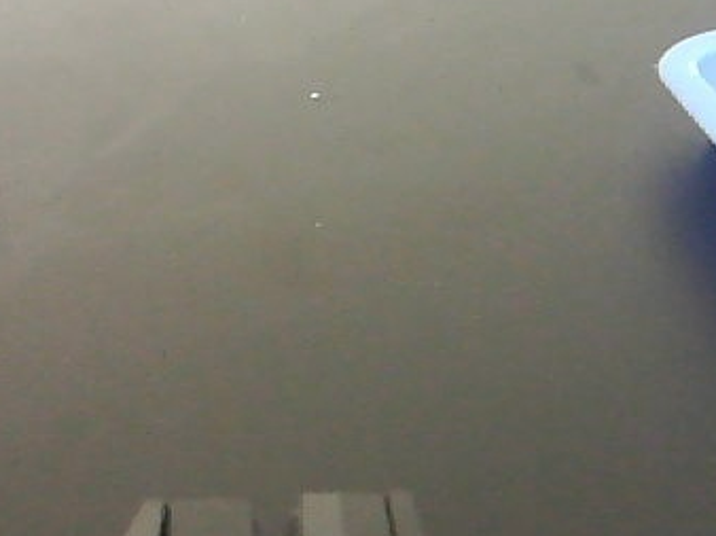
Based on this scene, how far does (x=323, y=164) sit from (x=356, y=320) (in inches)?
4.46

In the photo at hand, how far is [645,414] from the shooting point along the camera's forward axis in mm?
307

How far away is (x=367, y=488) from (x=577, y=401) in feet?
0.225

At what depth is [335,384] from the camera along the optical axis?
32.9 centimetres

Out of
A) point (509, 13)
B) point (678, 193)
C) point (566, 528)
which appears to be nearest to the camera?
point (566, 528)

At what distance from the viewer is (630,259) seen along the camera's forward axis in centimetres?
37.0

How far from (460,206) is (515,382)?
0.106 m

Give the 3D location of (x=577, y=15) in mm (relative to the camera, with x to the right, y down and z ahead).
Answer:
(112, -129, 553)

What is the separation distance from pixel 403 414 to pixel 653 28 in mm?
298

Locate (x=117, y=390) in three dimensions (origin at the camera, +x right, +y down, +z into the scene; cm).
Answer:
(-7.8, 4.0, 33.5)

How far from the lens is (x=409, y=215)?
40.8 cm

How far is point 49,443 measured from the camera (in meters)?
0.317

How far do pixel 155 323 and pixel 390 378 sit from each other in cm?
9.1

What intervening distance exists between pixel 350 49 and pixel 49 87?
0.522ft

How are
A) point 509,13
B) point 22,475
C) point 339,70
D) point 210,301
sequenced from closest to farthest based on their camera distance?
point 22,475
point 210,301
point 339,70
point 509,13

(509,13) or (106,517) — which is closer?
(106,517)

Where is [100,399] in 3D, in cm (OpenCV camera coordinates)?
(-8.3, 4.3, 33.3)

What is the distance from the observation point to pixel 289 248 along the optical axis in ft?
1.302

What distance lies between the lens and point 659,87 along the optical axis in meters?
0.475

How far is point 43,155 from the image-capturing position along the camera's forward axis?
1.576 ft

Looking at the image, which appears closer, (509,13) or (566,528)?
(566,528)

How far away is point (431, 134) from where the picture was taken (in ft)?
1.516

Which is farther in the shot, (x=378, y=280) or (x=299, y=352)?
(x=378, y=280)
